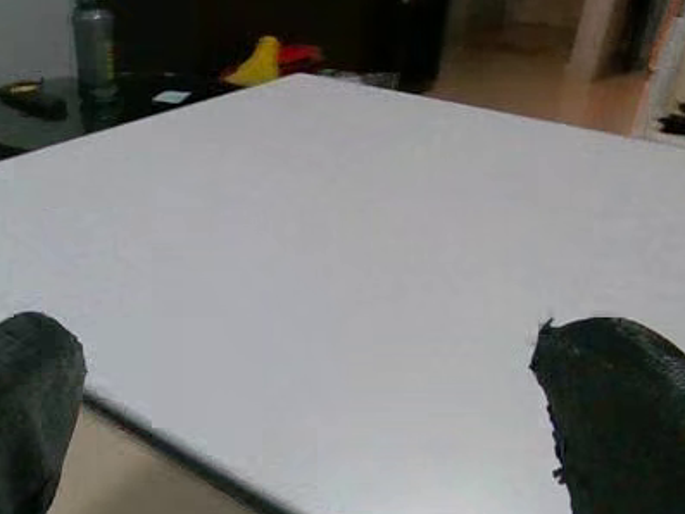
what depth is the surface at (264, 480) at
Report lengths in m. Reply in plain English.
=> The range from the camera to the surface at (264, 480) is 0.312 metres.
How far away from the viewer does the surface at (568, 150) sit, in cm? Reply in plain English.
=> The range from the camera to the surface at (568, 150) is 81.7 centimetres.
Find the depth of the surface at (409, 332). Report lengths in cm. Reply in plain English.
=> The surface at (409, 332) lies at roughly 43.5 centimetres from the camera.
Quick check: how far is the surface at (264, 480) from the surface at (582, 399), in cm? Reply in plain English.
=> The actual distance between the surface at (264, 480) and the surface at (582, 399) is close to 24.4 centimetres.
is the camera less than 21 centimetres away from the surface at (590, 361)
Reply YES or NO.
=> YES.
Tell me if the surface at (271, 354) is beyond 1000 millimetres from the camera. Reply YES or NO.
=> NO.
